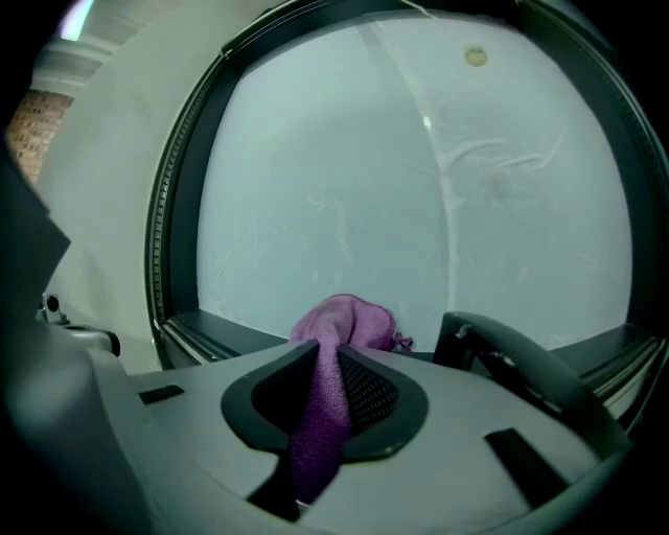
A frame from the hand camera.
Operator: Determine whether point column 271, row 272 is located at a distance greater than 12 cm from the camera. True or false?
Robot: true
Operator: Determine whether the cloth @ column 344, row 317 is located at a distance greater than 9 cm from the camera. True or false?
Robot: true
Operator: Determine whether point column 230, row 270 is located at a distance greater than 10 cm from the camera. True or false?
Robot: true
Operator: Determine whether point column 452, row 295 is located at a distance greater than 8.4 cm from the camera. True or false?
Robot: true
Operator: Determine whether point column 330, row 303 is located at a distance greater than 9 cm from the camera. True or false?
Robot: true
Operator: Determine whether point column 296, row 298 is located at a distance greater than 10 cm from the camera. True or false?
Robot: true
